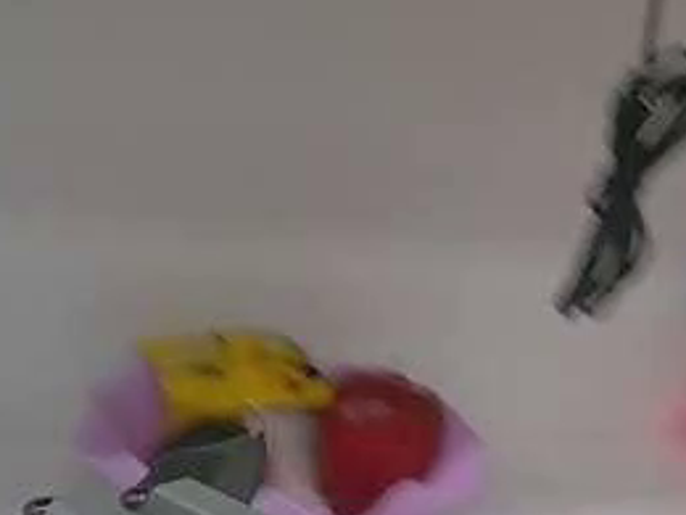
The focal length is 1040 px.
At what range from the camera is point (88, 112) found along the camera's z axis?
611 mm

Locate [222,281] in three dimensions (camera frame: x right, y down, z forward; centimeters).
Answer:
(-7.2, 1.4, 65.6)

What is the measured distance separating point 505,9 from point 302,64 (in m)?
0.14

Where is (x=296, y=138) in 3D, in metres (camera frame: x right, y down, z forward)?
(-0.027, -0.074, 0.644)

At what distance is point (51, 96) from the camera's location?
0.60 metres

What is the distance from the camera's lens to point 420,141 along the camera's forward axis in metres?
0.66

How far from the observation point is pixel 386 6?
63.5 centimetres

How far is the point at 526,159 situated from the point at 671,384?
218 millimetres

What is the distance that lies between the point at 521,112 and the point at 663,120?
11.06 inches

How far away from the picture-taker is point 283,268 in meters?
0.66

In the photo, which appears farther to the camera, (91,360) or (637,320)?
(637,320)

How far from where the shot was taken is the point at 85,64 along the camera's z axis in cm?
60.3

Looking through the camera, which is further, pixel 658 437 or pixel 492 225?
pixel 658 437

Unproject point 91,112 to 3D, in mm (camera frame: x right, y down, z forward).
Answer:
(-143, -84, 611)

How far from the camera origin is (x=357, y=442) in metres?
0.56

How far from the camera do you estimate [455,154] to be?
2.205 ft

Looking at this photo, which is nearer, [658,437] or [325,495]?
[325,495]

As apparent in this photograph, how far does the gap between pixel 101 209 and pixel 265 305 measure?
0.12 metres

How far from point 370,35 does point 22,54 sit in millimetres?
201

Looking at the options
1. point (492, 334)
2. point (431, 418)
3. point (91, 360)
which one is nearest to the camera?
point (431, 418)

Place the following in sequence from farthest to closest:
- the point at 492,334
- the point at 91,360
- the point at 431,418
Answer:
the point at 492,334, the point at 91,360, the point at 431,418

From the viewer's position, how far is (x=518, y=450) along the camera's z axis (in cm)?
71.8

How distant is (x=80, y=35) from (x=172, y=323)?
181 millimetres
